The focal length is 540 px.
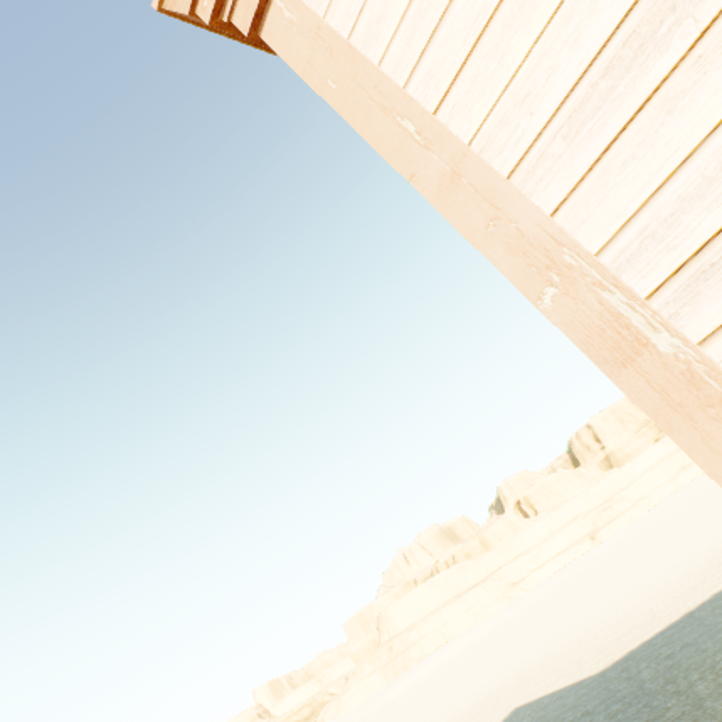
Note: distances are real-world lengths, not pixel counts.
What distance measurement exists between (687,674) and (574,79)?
17799mm

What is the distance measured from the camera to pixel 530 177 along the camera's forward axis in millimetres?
1556

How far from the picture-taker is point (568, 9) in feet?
4.85

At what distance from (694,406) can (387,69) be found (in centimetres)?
134

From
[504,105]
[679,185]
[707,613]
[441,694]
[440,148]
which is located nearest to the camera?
[679,185]

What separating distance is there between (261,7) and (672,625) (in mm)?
23690

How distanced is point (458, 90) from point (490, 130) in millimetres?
170

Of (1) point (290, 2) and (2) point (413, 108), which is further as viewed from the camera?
(1) point (290, 2)

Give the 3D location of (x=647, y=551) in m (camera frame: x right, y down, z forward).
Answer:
(22.46, 15.45, 44.23)

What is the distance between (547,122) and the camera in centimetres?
152

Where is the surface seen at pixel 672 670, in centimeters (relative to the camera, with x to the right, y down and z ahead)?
(869, 884, 1539)

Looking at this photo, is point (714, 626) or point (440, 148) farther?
point (714, 626)

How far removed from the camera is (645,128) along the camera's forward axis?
1378mm

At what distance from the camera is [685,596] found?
22619mm

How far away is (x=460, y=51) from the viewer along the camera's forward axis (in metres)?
1.67

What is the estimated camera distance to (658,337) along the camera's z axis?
4.43 ft

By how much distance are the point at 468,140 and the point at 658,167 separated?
1.70 ft

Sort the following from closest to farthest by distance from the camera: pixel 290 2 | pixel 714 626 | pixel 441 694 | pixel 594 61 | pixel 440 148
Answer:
1. pixel 594 61
2. pixel 440 148
3. pixel 290 2
4. pixel 714 626
5. pixel 441 694

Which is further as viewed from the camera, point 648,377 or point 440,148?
point 440,148

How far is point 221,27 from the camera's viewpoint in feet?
7.56

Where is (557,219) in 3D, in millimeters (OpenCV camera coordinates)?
(497, -353, 1515)

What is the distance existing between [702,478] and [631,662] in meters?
70.8

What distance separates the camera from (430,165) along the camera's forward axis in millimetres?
1732
